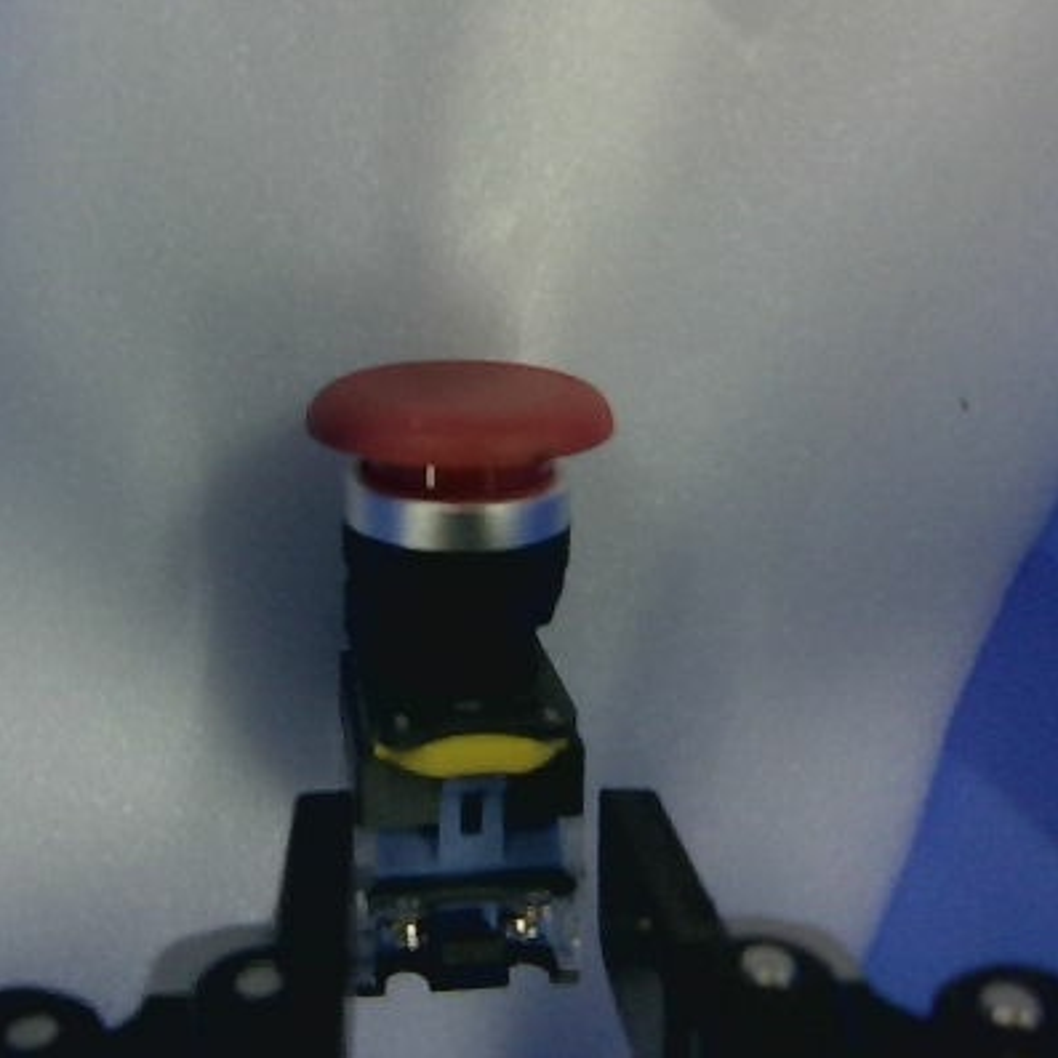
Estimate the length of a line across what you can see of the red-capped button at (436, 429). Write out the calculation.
True size ~ 3.8 cm
Endpoints: (310, 429), (611, 429)
Size in the image = 611 - 310 = 301 px
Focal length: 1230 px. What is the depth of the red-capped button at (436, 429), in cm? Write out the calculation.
Depth = focal length * true size / size in the image = 1230 * 3.8 / 301 = 15.5 cm
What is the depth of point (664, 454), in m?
0.19
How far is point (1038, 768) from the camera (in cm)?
18.3
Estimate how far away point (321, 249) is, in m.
0.18
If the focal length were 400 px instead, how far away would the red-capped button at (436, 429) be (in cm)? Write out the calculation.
Depth = focal length * true size / size in the image = 400 * 3.8 / 301 = 5.0 cm
